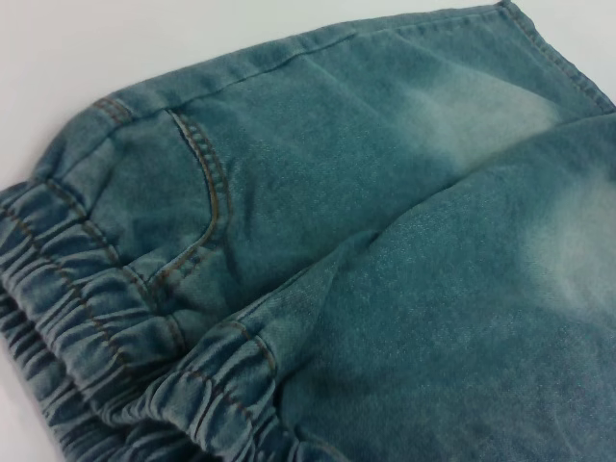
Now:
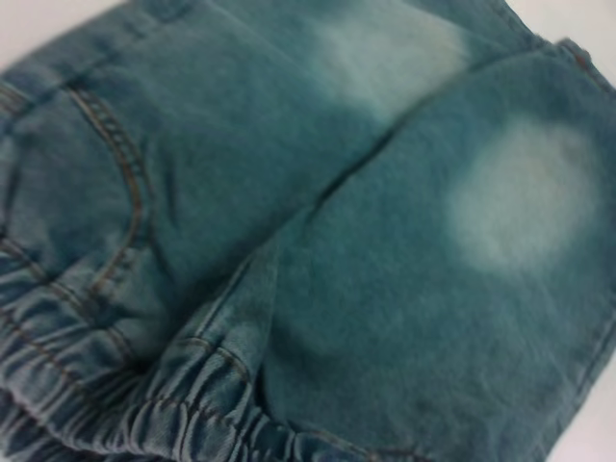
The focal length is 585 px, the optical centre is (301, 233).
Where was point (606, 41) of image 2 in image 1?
out of view
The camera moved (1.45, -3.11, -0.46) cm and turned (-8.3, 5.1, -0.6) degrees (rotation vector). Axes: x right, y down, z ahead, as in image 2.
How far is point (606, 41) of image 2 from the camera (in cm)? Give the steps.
In image 1: out of view, so can't triangulate
Depth ≈ 59.3 cm
